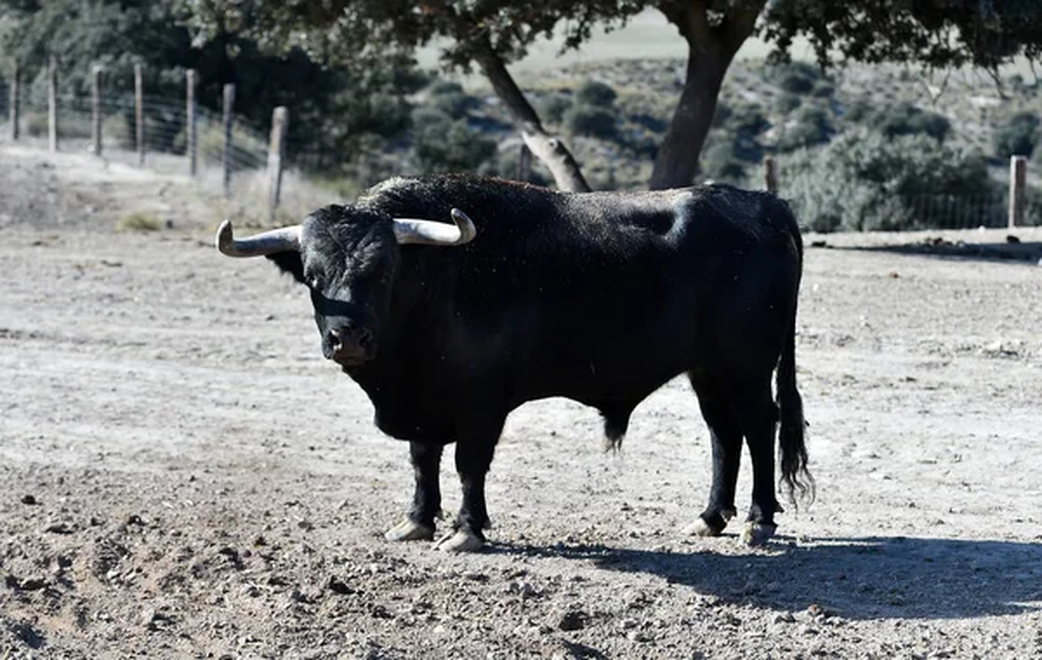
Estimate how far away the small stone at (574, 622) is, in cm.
783.2
